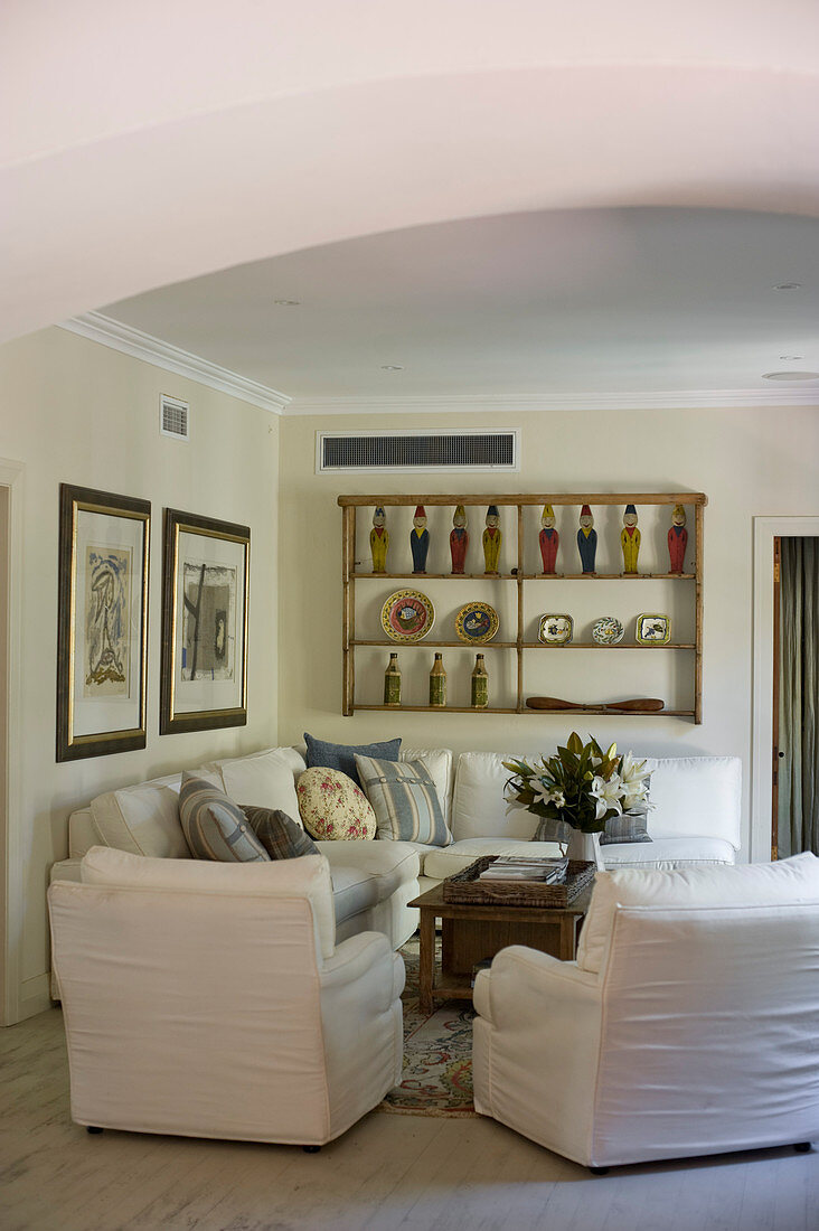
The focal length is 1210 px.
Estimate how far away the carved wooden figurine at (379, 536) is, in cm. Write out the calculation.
Edge pixels: (379, 506), (379, 574)
True size ≈ 37.6 cm
Size in the image = 574 − 506 = 68 px
Depth = focal length × true size ÷ size in the image = 1210 × 37.6 ÷ 68 = 669.1 cm
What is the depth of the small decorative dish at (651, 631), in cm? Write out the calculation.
Edge pixels: (635, 629), (671, 629)
True size ≈ 19.6 cm
Size in the image = 671 − 635 = 36 px
Depth = focal length × true size ÷ size in the image = 1210 × 19.6 ÷ 36 = 658.8 cm
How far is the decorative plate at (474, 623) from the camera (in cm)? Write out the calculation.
Edge pixels: (455, 623), (499, 623)
True size ≈ 24.8 cm
Size in the image = 499 − 455 = 44 px
Depth = focal length × true size ÷ size in the image = 1210 × 24.8 ÷ 44 = 682.0 cm
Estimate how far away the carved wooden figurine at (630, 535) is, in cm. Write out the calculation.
Edge pixels: (630, 503), (630, 574)
True size ≈ 38.0 cm
Size in the image = 574 − 503 = 71 px
Depth = focal length × true size ÷ size in the image = 1210 × 38.0 ÷ 71 = 647.6 cm
